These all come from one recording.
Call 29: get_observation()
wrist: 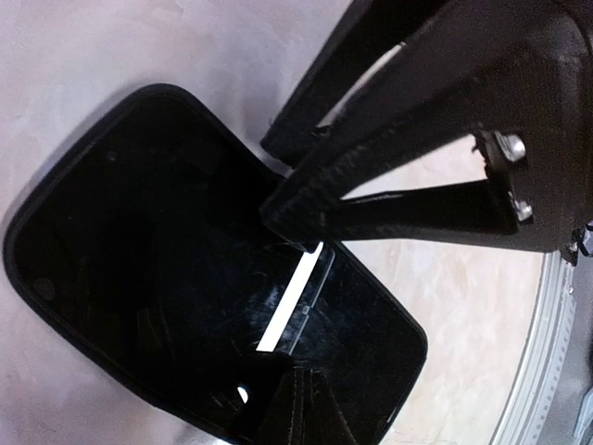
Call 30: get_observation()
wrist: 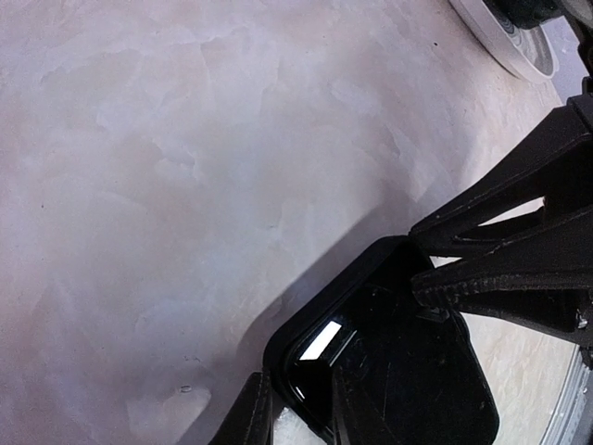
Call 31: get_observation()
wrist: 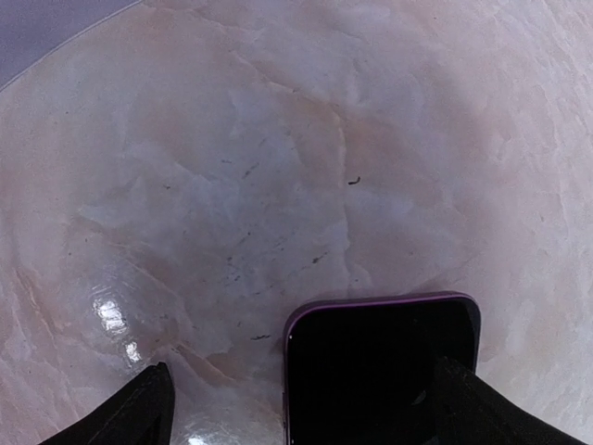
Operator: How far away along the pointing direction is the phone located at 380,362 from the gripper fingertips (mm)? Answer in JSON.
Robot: {"result_mm": 5}
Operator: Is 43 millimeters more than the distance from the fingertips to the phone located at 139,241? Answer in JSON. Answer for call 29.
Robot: {"result": false}
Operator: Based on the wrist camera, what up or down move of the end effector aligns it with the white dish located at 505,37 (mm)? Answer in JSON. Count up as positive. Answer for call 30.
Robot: {"up_mm": 129}
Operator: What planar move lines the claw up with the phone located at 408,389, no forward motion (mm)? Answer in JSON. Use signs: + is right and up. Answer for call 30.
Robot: {"right_mm": 41, "up_mm": -19}
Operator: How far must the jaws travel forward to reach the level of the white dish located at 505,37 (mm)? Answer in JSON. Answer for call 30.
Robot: {"result_mm": 152}
